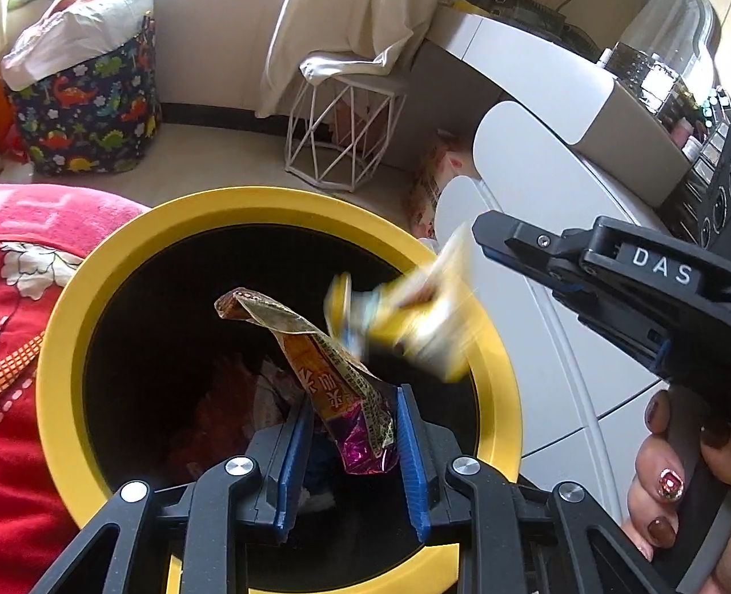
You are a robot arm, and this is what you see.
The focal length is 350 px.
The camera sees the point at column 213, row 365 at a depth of 31.0 cm.
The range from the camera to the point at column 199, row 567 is 4.3 cm.
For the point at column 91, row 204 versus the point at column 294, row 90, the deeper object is the point at column 294, row 90.
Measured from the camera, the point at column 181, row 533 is 5.8 cm away.
